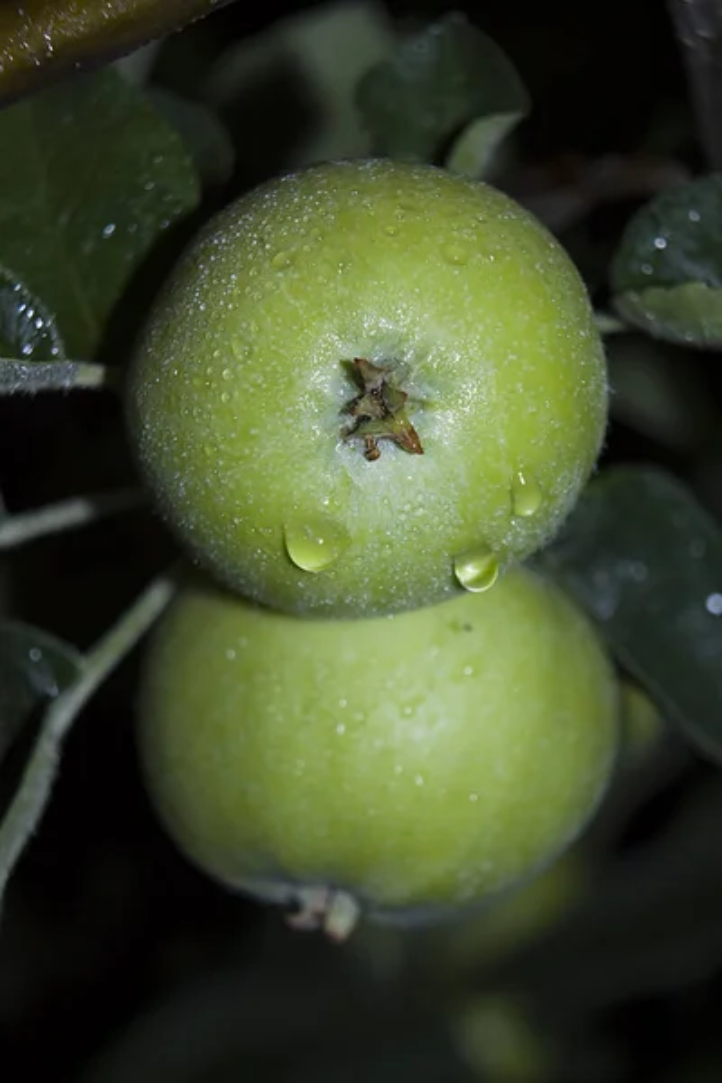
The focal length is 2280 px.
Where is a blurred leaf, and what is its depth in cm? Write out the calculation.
Position in the image: (443, 96)
Endpoints: (363, 116), (517, 76)
Span in the image = √((517 - 363)² + (116 - 76)²) = 159 px
Real span ≈ 2.4 cm
Depth = focal length · real span / span in the image = 2280 · 2.4 / 159 = 34.4 cm
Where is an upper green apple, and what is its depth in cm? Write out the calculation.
Position in the image: (367, 388)
Endpoints: (150, 479), (587, 298)
Span in the image = √((587 - 150)² + (479 - 298)²) = 473 px
Real span ≈ 5.6 cm
Depth = focal length · real span / span in the image = 2280 · 5.6 / 473 = 27.0 cm
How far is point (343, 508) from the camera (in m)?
0.27
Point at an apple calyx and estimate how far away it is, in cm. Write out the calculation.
Position in the image: (379, 412)
Endpoints: (361, 358), (410, 453)
Span in the image = √((410 - 361)² + (453 - 358)²) = 107 px
Real span ≈ 1.2 cm
Depth = focal length · real span / span in the image = 2280 · 1.2 / 107 = 25.6 cm
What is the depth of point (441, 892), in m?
0.33
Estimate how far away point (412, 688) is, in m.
0.31
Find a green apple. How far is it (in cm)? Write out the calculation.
Position in the image: (378, 746)
Endpoints: (143, 757), (616, 739)
Span in the image = √((616 - 143)² + (757 - 739)²) = 473 px
Real span ≈ 6.6 cm
Depth = focal length · real span / span in the image = 2280 · 6.6 / 473 = 31.8 cm
